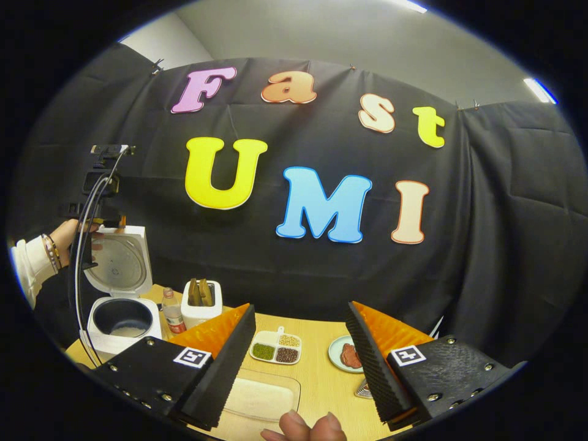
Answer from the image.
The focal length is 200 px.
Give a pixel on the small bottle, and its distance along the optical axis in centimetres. <172, 311>, 40.4 cm
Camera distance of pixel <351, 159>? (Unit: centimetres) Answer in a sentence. Pixel <351, 159> appears at a camera distance of 70.4 cm.
